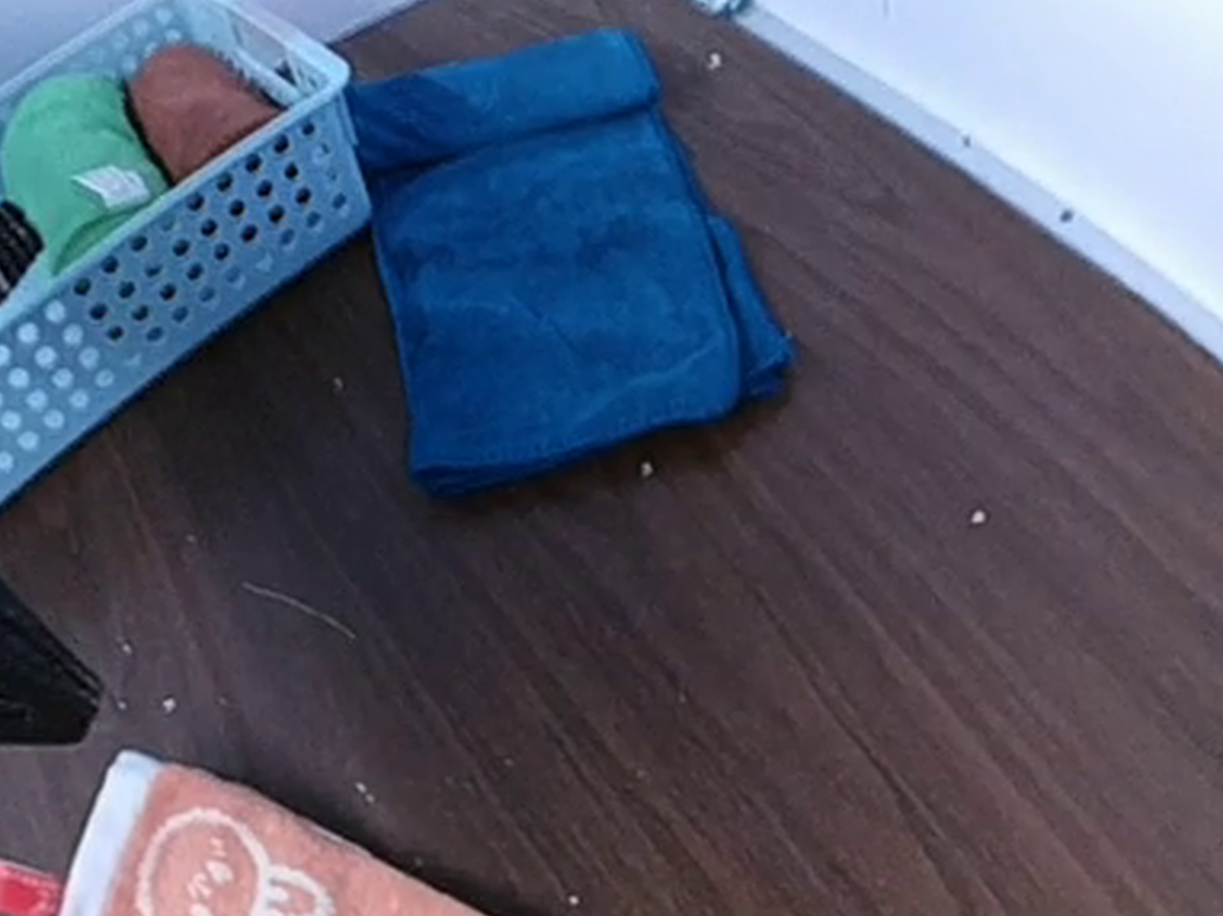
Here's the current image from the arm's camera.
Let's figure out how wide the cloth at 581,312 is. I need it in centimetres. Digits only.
14.6
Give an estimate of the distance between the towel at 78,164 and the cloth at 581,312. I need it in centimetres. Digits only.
27.5
